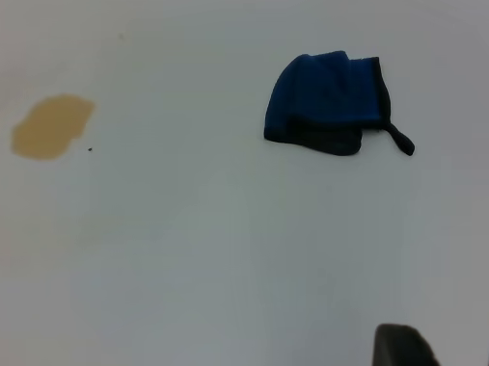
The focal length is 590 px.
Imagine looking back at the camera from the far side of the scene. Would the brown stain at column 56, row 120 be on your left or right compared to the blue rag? Right.
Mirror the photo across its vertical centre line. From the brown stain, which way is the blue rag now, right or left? Left.
